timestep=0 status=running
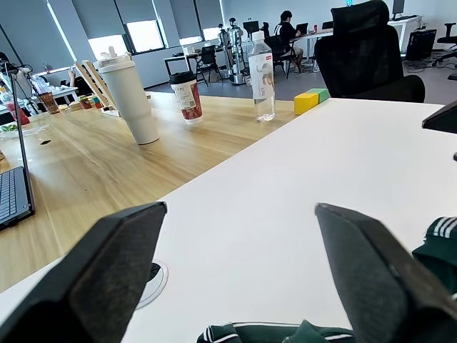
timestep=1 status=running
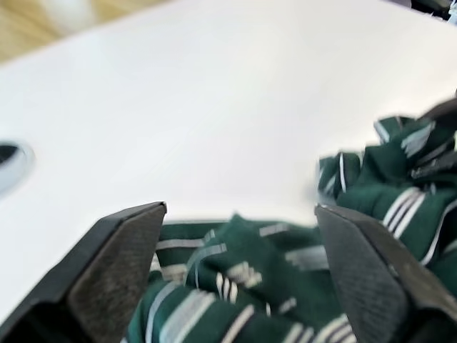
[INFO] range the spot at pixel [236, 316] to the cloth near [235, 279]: 20 mm.
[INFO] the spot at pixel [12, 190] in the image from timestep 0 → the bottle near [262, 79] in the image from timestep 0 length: 605 mm.
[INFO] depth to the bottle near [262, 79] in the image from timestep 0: 535 mm.
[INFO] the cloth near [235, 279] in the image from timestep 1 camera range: 117 mm.
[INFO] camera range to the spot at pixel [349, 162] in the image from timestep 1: 149 mm.
